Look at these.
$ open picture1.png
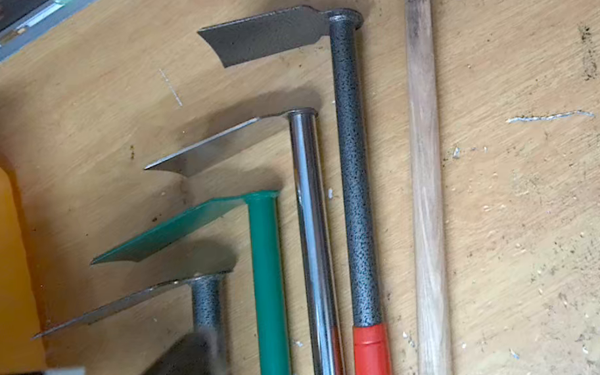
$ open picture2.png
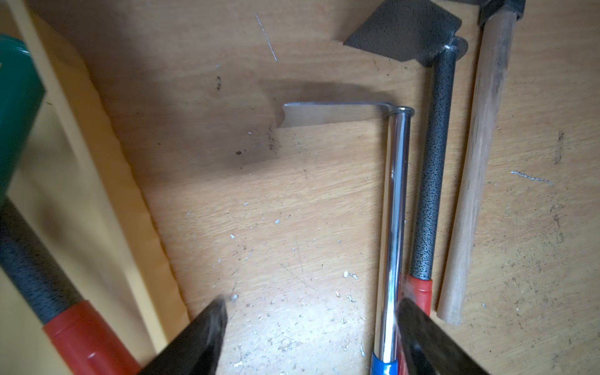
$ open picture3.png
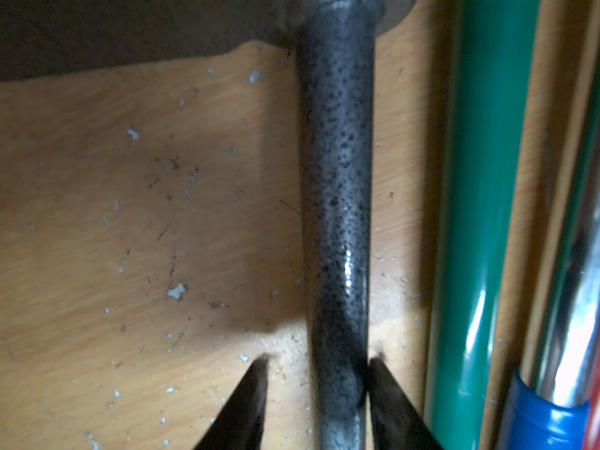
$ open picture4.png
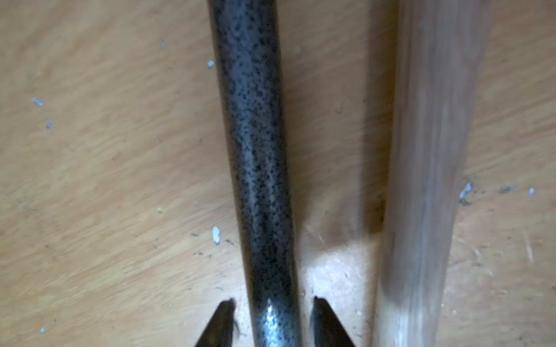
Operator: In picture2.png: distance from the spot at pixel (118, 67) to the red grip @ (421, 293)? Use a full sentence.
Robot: A string stretched from the spot at pixel (118, 67) to the red grip @ (421, 293) would measure 35.6 centimetres.
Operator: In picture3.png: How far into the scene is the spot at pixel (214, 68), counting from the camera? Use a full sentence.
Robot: Measured from the camera, the spot at pixel (214, 68) is 8.2 centimetres away.
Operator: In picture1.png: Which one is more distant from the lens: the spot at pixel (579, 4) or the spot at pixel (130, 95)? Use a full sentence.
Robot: Between the spot at pixel (579, 4) and the spot at pixel (130, 95), the one lying at greater depth is the spot at pixel (130, 95).
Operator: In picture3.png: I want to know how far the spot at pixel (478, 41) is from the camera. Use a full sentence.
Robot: The spot at pixel (478, 41) appears at a camera distance of 6.9 centimetres.
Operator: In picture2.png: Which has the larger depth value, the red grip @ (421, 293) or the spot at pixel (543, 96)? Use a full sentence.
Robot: Between the spot at pixel (543, 96) and the red grip @ (421, 293), the one that lies farther from the camera is the spot at pixel (543, 96).
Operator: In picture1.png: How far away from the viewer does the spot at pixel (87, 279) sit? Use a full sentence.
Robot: Seen from the camera, the spot at pixel (87, 279) lies at a depth of 48.4 centimetres.
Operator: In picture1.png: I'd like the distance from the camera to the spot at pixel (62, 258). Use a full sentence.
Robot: The estimated depth of the spot at pixel (62, 258) from the camera is 50.0 centimetres.
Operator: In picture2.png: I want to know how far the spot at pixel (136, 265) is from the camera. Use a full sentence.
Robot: The camera depth at the spot at pixel (136, 265) is 13.3 centimetres.
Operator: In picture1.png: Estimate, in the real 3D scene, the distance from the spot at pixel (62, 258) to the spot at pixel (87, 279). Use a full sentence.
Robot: A string stretched from the spot at pixel (62, 258) to the spot at pixel (87, 279) would measure 3.7 centimetres.
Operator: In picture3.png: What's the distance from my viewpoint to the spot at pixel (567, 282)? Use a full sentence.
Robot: The distance between the lens and the spot at pixel (567, 282) is 9.1 centimetres.
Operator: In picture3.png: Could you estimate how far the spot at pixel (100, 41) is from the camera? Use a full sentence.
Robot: The distance between the lens and the spot at pixel (100, 41) is 7.8 centimetres.
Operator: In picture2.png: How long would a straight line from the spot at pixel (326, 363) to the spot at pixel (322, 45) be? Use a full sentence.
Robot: The vector from the spot at pixel (326, 363) to the spot at pixel (322, 45) has a length of 31.3 centimetres.
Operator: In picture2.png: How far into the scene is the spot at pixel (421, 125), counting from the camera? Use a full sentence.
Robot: From the lens, the spot at pixel (421, 125) is about 23.8 centimetres away.
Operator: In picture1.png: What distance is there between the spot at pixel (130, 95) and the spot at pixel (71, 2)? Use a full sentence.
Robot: The straight-line distance between the spot at pixel (130, 95) and the spot at pixel (71, 2) is 15.2 centimetres.
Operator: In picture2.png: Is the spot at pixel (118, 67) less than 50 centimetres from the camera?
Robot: Yep
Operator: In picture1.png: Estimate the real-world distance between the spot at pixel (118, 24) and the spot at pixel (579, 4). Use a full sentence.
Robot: The distance separating the spot at pixel (118, 24) and the spot at pixel (579, 4) is roughly 46.5 centimetres.
